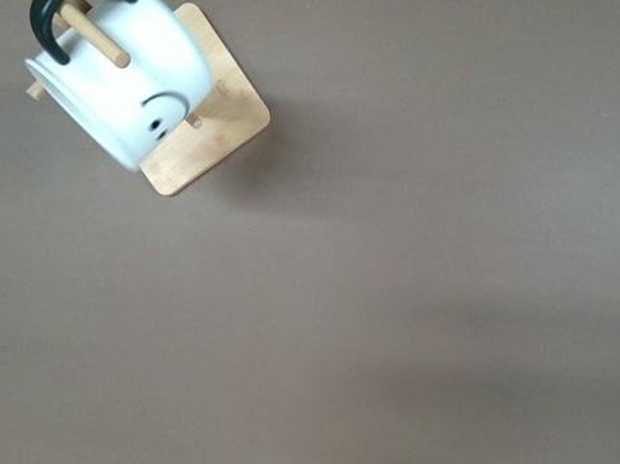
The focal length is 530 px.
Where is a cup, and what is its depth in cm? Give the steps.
Position in the image: (133, 104)
Opposite edges: (61, 105), (164, 2)
Apparent size = sqrt((164 - 61)**2 + (105 - 2)**2) = 146 px
Actual size ~ 9.2 cm
Depth = focal length * actual size / apparent size = 530 * 9.2 / 146 = 33.4 cm
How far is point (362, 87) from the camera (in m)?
0.60
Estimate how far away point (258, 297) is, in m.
0.63
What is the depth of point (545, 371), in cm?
63.2
